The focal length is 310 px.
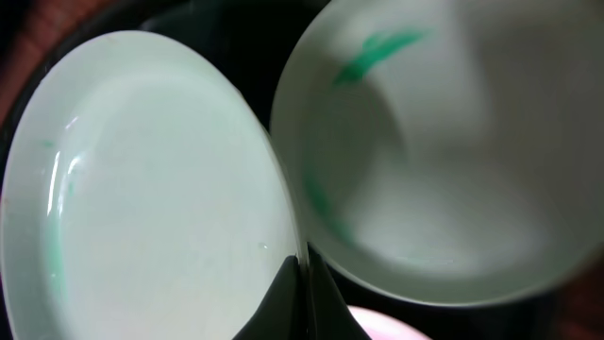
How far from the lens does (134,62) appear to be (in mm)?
104

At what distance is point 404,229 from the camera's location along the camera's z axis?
0.571ft

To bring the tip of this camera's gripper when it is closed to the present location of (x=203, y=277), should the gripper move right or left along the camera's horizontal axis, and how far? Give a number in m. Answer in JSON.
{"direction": "left", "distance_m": 0.032}

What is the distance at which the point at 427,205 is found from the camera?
6.78 inches

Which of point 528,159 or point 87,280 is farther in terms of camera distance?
point 528,159

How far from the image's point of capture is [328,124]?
18.4cm

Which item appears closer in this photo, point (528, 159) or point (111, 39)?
point (111, 39)

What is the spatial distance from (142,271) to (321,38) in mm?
147

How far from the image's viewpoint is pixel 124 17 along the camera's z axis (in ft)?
0.703

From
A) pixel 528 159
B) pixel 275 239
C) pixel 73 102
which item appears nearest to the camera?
pixel 275 239

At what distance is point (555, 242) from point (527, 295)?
32mm

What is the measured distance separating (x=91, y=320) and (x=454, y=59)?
8.35 inches

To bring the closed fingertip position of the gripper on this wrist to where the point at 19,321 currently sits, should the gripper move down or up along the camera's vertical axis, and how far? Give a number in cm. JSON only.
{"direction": "down", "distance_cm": 2.7}

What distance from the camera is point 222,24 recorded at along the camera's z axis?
0.204 meters

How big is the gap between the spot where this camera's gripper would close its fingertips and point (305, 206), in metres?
0.091

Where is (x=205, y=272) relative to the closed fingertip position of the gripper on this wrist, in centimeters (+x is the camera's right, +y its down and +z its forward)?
(-3.1, 0.0, 0.7)

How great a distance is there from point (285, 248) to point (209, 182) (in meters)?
0.033

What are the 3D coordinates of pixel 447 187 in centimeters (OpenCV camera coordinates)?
(8.3, 1.0, 17.0)

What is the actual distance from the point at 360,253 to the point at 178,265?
0.356ft

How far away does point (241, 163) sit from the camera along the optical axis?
0.316 ft

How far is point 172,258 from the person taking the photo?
10.5 centimetres

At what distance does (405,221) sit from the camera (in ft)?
0.572

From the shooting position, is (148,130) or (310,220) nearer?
(148,130)

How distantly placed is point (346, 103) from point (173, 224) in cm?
12.0

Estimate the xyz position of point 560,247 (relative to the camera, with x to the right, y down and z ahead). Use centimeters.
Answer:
(13.9, 4.2, 16.2)

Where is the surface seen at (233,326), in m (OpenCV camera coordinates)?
(-0.021, 0.052, 0.100)

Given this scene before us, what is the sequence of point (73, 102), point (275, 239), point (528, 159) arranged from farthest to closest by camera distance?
point (528, 159) > point (73, 102) > point (275, 239)
